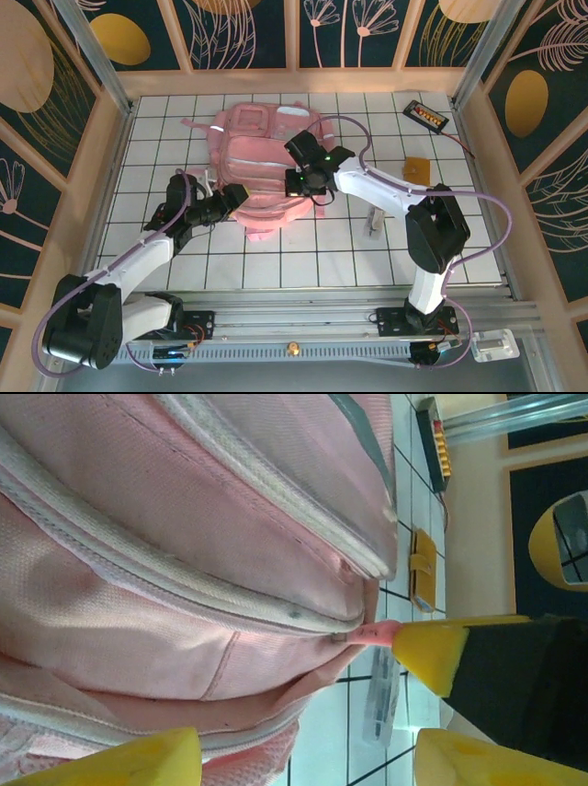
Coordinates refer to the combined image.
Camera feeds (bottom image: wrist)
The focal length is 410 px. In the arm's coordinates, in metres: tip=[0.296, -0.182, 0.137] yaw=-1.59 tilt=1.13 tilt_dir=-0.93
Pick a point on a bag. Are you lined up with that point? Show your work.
Bag: at (177, 555)
Going straight down, the gripper lands at: (140, 724)
Error right in the picture ≈ -0.013 m (measured parallel to the ground, though from here the point appears right of the landing spot)
Error up in the picture ≈ 0.046 m
Picture right, in the arm's axes = (cos(yaw), sin(yaw)) = (cos(-1.59), sin(-1.59)) = (-0.019, -1.000)
Picture up, in the arm's axes = (-sin(yaw), cos(yaw)) = (1.000, -0.019)
Move = error right × picture right + error up × picture up = -0.013 × (-0.019, -1.000) + 0.046 × (1.000, -0.019) = (0.046, 0.012) m
New position = tip + move = (0.296, -0.182) + (0.046, 0.012) = (0.342, -0.170) m
Distance to move = √(0.046² + 0.012²) = 0.048 m
Lined up (within 0.02 m)? 0.048 ≥ 0.02, so no
